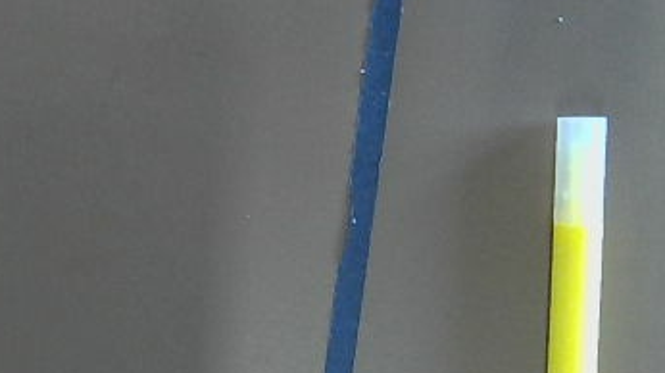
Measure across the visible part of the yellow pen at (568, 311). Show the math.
Actual size ≈ 1.5 cm
Edges: (551, 311), (599, 313)
Size in the image = sqrt((599 - 551)^2 + (313 - 311)^2) = 48 px
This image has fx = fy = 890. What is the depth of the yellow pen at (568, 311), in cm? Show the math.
Depth = focal length * actual size / size in the image = 890 * 1.5 / 48 = 27.8 cm
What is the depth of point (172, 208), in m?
0.316
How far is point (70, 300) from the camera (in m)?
0.324
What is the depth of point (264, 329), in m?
0.317
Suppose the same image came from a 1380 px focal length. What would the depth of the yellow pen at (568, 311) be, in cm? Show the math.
Depth = focal length * actual size / size in the image = 1380 * 1.5 / 48 = 43.1 cm
